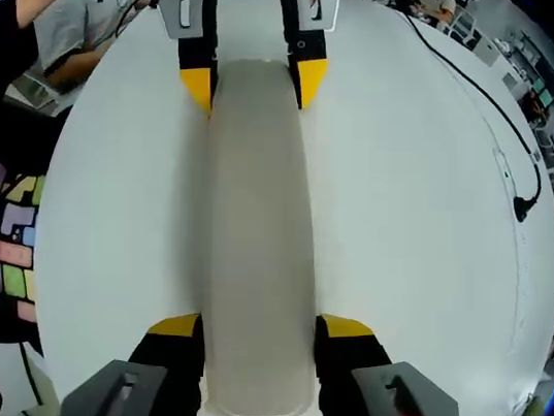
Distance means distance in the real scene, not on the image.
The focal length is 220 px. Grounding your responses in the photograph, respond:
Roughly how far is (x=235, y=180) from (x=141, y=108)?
0.139 meters

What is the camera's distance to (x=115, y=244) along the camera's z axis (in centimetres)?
12.2

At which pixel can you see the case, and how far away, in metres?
(256, 230), 0.100 metres

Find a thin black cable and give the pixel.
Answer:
[489,97]

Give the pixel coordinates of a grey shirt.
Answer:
(89, 19)

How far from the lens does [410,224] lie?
0.141m

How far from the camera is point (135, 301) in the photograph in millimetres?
113

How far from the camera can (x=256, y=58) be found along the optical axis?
18.1 centimetres

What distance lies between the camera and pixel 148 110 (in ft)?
0.514

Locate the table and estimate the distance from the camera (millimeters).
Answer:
(409, 209), 144 millimeters

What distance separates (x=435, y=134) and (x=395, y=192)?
0.103m

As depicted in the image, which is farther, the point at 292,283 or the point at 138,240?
the point at 138,240

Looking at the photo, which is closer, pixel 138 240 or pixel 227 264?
pixel 227 264

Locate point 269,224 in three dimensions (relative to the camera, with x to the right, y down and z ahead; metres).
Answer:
(-0.003, 0.008, 0.101)

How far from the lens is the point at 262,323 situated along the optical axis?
0.275ft

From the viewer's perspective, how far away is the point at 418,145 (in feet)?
0.536

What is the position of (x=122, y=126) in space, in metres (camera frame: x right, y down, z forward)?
(-0.139, -0.077, 0.151)

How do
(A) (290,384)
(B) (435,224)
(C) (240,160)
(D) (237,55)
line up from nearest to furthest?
(A) (290,384)
(C) (240,160)
(B) (435,224)
(D) (237,55)

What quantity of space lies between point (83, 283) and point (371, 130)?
0.871 feet

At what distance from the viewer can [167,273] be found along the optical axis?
4.75 inches

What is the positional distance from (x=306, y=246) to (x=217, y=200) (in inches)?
1.90
